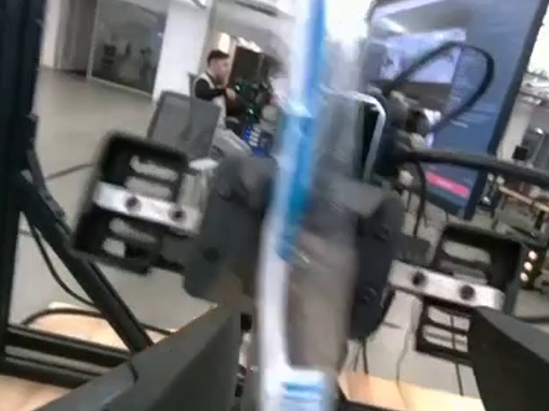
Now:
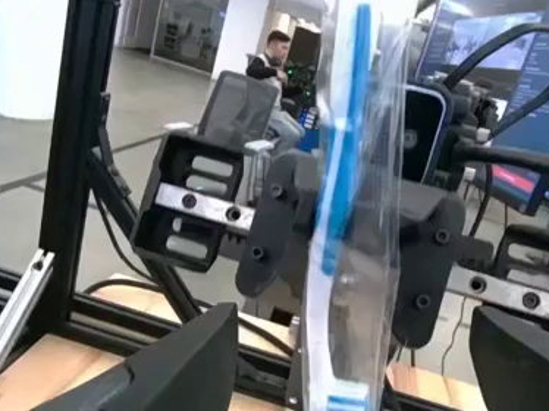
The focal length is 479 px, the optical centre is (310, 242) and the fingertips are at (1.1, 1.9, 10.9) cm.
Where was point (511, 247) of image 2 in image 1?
[448, 245]
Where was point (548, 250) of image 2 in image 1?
[480, 246]
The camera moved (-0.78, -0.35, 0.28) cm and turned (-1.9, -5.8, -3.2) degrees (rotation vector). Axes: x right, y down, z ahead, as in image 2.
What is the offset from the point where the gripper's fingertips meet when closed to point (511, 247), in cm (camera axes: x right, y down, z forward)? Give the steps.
Same point in image 1: (448, 245)
Lens distortion: too large to triangulate
Depth ≈ 19.4 cm
Right of the camera = (x − centre x) × depth / focal length = (511 − 310) × 19.4 / 479 = 8.1 cm
Down from the camera = (y − centre y) × depth / focal length = (247 − 242) × 19.4 / 479 = 0.2 cm
Offset = (right, down, depth) − fingertips = (8.1, 0.2, 19.4) − (1.1, 1.9, 10.9) = (7.0, -1.7, 8.5) cm
Between the fingers? no
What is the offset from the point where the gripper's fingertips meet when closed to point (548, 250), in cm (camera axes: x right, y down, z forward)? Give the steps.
Same point in image 1: (480, 246)
Lens distortion: too large to triangulate
Depth ≈ 19.2 cm
Right of the camera = (x − centre x) × depth / focal length = (548 − 310) × 19.2 / 479 = 9.5 cm
Down from the camera = (y − centre y) × depth / focal length = (250 − 242) × 19.2 / 479 = 0.3 cm
Offset = (right, down, depth) − fingertips = (9.5, 0.3, 19.2) − (1.1, 1.9, 10.9) = (8.4, -1.6, 8.3) cm
Between the fingers? no
